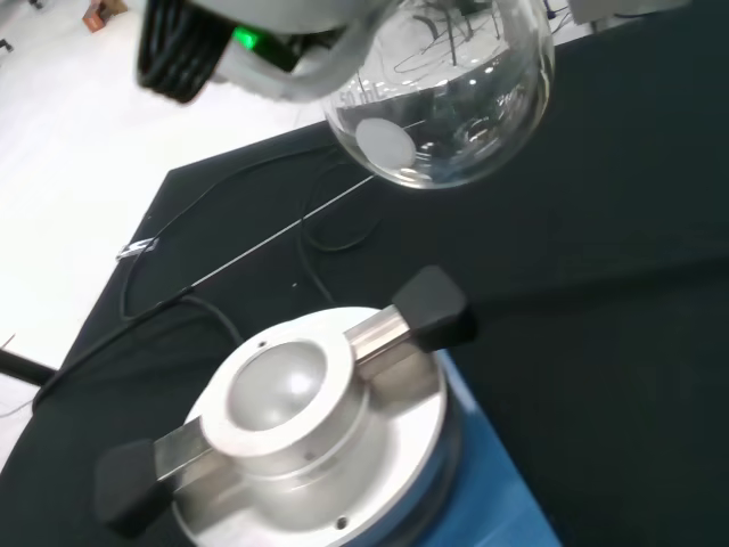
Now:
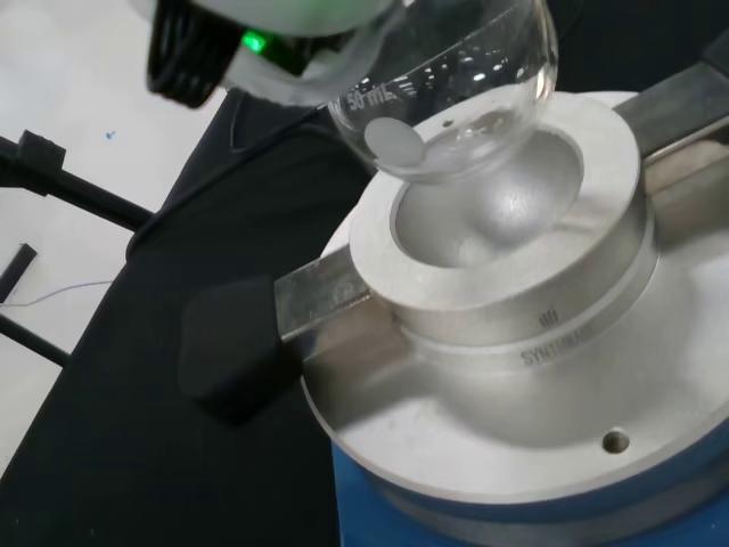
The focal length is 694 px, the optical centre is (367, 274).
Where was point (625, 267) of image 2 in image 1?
[350, 423]
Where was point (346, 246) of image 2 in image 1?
[200, 417]
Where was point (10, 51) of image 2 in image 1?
out of view
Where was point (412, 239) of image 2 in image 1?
[238, 413]
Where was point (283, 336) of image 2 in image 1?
[159, 478]
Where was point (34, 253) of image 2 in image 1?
out of view
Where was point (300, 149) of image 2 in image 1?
[180, 315]
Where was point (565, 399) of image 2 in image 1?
[321, 501]
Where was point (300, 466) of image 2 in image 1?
out of view
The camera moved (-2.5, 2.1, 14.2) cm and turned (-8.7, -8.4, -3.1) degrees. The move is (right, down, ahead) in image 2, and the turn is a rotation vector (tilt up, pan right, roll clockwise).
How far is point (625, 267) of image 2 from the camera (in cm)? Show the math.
Same point in image 1: (350, 423)
Lens distortion: small
Corrected for the turn = (350, 423) rotated by (8.7, 8.4, 3.1) degrees = (446, 318)
Disparity in x = 446 - 625 = -179 px
Pixels from centre = 446 - 367 = 79 px
Depth = (focal length * move right - pixels from centre * move ahead) / disparity = (694 * (-2.5) - 79 * 14.2) / (-179) = (-1735 - 1121.8) / (-179) = -2856.8 / (-179) = 16.0 cm
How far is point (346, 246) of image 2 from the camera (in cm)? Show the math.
Same point in image 1: (200, 417)
Lens distortion: small
Corrected for the turn = (200, 417) rotated by (8.7, 8.4, 3.1) degrees = (303, 301)
Disparity in y = 301 - 246 = 55 px
Pixels from centre = 301 - 274 = 27 px
Depth = (focal length * move down - pixels from centre * move ahead) / disparity = (694 * 2.1 - 27 * 14.2) / 55 = (1457.4 - 383.4) / 55 = 1074 / 55 = 19.5 cm
